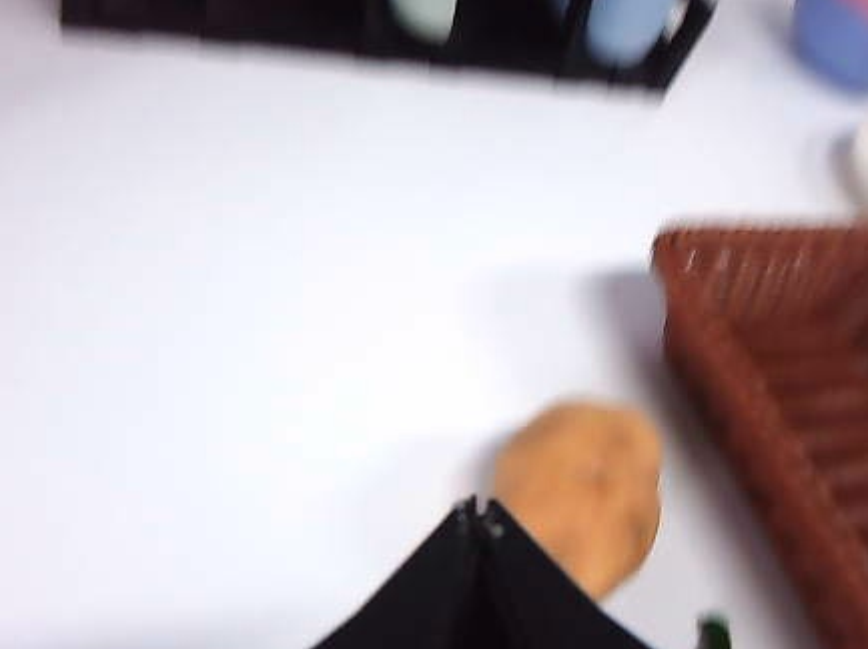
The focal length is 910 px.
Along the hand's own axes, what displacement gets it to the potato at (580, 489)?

right 3.7 cm; down 9.4 cm; forward 18.0 cm

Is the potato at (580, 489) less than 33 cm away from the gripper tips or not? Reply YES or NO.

YES

